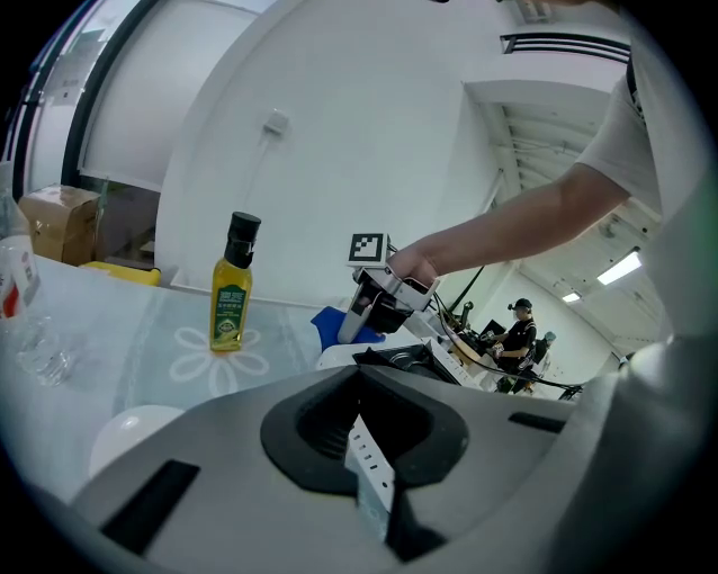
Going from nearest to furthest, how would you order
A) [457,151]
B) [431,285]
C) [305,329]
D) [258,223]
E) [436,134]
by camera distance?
[258,223]
[431,285]
[305,329]
[436,134]
[457,151]

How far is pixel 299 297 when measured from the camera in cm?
105.9

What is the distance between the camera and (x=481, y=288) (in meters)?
3.611

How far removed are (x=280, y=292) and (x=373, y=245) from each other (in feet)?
2.858

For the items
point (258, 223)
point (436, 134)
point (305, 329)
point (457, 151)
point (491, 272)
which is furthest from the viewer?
point (491, 272)

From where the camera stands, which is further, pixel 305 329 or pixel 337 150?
pixel 337 150

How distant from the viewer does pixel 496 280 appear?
402.5 cm

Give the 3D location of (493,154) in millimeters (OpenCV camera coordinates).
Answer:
(1446, -1412, 1244)

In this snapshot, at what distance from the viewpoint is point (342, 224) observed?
93.5 cm

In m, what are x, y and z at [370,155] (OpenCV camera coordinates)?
(0.066, -0.713, 0.781)

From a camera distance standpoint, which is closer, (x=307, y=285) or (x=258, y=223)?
(x=258, y=223)

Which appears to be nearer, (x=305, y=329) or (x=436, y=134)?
(x=305, y=329)

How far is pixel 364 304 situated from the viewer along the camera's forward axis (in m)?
0.259

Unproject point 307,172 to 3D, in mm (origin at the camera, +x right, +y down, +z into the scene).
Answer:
(-243, -545, 695)

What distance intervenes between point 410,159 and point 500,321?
493.8cm

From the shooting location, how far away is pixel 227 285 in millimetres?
173

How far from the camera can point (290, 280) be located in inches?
37.95

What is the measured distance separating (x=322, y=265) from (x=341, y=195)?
16.57 inches

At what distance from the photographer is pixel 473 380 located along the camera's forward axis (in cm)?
32.6

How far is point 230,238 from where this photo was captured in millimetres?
160

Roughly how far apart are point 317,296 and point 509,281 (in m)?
5.298

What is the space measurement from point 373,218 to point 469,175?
1128 mm

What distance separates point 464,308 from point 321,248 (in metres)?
3.065
